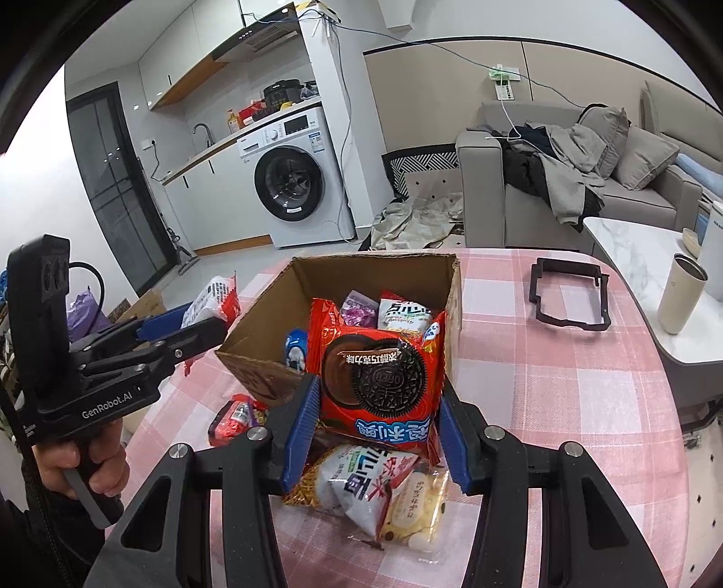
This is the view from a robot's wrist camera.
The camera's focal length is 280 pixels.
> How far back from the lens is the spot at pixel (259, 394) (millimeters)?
approximately 252 millimeters
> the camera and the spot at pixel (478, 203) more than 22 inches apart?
yes
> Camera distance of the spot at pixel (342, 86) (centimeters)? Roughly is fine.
approximately 106 centimeters
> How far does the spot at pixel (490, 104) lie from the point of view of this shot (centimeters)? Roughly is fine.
approximately 120 centimeters
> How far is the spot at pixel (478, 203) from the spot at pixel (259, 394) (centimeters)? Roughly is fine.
approximately 116 centimeters
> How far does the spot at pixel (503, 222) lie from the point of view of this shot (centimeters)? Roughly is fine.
approximately 111 centimeters
